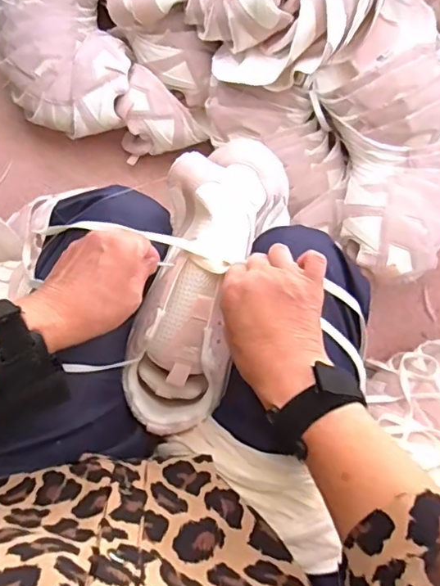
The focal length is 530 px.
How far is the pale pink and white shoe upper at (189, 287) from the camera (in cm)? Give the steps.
Endpoints: (242, 138), (172, 434)
True size ≈ 28.8 cm
Size in the image = sqrt((242 - 172)^2 + (434 - 138)^2) = 304 px
Depth = focal length * true size / size in the image = 530 * 28.8 / 304 = 50.2 cm
